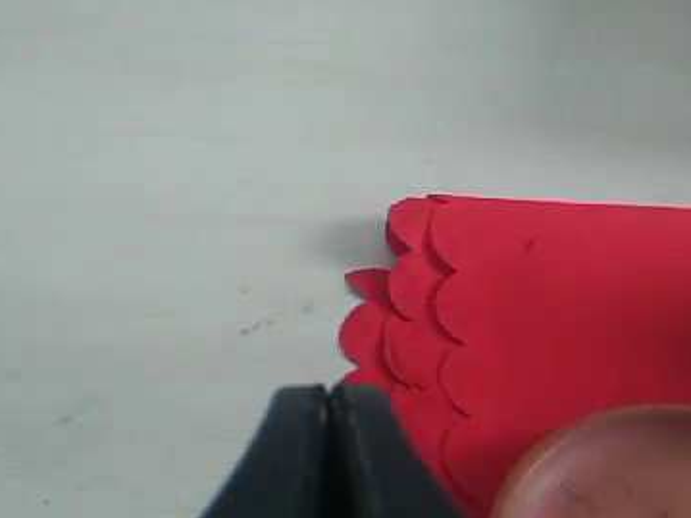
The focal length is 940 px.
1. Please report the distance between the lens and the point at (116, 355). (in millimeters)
357 millimetres.
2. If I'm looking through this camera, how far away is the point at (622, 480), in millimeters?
310 millimetres.
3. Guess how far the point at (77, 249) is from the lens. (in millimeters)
404 millimetres.
